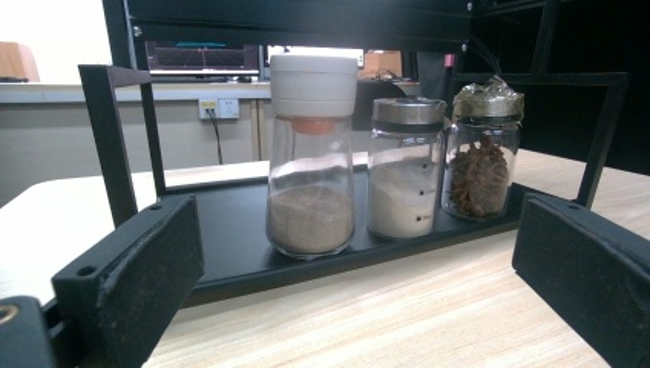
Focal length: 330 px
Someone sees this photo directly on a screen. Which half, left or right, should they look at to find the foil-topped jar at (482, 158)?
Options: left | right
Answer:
right
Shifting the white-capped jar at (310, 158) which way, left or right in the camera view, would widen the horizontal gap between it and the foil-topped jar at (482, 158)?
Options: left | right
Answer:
left
